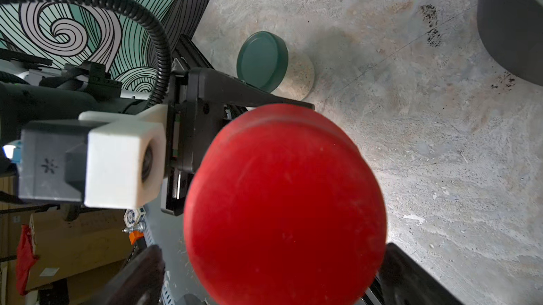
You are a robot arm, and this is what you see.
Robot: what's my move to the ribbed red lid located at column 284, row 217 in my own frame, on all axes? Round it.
0 centimeters to the right, 4 centimeters up, 1 centimeter back
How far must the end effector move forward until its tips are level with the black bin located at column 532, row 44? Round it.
13 centimeters
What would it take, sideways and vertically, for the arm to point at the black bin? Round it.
21 centimeters to the right, 6 centimeters up
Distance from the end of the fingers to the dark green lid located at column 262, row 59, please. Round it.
27 centimeters
